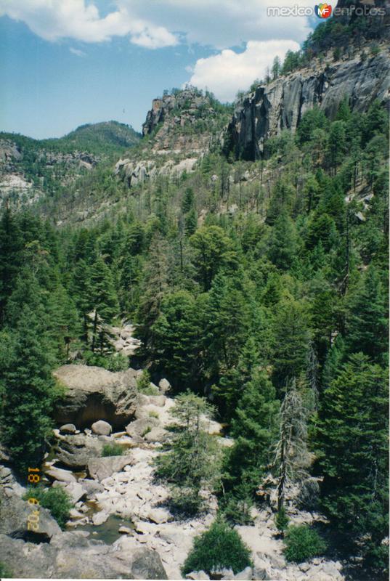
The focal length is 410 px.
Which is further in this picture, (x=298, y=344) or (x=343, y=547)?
(x=298, y=344)

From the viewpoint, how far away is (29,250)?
54.6 m

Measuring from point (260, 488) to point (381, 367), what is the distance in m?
10.5

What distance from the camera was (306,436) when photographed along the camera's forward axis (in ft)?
78.0

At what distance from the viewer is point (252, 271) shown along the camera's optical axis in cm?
5034

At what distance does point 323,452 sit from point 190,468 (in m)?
7.71

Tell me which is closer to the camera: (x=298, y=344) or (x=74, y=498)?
(x=74, y=498)

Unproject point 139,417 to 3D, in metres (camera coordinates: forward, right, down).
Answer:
(34.31, -4.68, 10.61)

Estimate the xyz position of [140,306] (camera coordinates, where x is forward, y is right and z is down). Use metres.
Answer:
(45.41, -6.03, 1.73)

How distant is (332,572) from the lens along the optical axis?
754 inches

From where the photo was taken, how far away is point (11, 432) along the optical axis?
24.3 meters

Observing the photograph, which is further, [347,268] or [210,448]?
[347,268]

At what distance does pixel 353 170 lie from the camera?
229ft

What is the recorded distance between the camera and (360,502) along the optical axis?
65.1 feet

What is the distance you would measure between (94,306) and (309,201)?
45203 mm

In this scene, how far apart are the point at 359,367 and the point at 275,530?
10.1m

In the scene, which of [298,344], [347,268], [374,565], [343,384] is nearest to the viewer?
[374,565]

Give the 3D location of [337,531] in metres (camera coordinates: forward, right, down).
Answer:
(21.50, 7.46, 12.62)

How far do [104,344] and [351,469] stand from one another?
30.7 metres

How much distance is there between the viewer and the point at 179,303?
41844mm

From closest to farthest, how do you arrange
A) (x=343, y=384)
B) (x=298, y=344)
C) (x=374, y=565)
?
(x=374, y=565) < (x=343, y=384) < (x=298, y=344)

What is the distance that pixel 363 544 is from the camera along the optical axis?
20453mm

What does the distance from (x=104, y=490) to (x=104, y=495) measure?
0.50 meters
